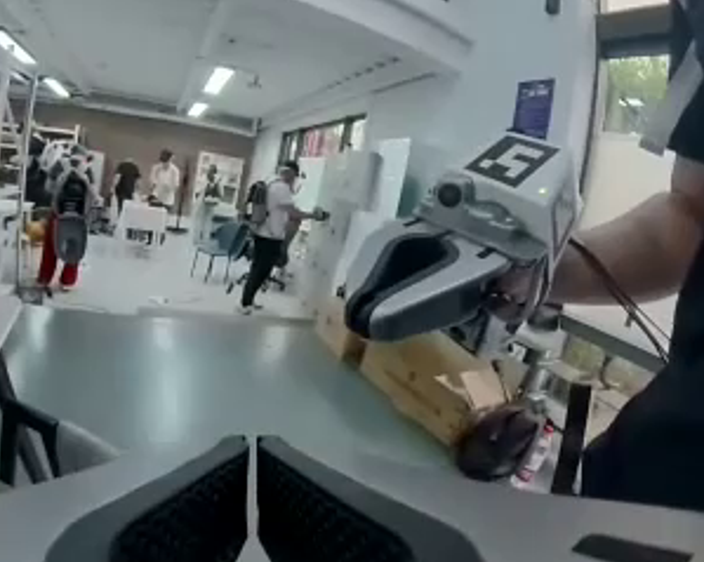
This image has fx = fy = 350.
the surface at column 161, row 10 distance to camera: 8 feet
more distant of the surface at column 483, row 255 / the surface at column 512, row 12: the surface at column 512, row 12
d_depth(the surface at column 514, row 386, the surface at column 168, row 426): 2 feet
